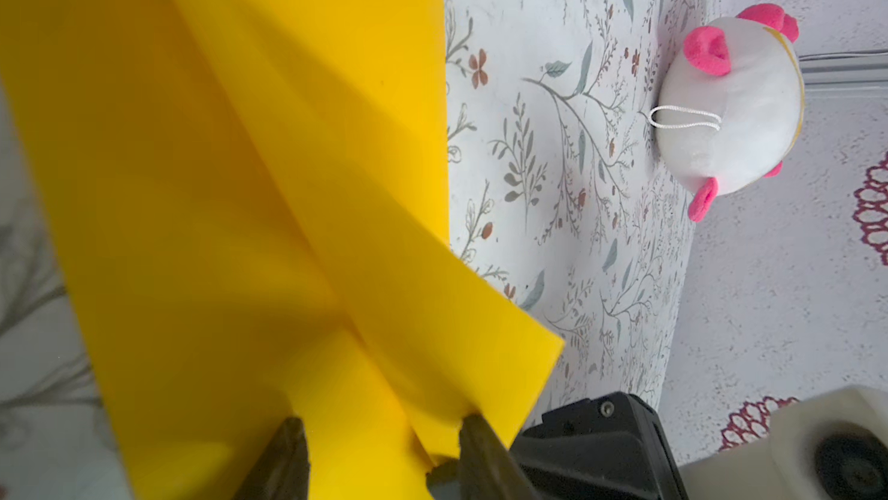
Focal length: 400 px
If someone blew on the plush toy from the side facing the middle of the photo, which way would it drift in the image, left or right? right
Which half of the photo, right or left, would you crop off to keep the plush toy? left
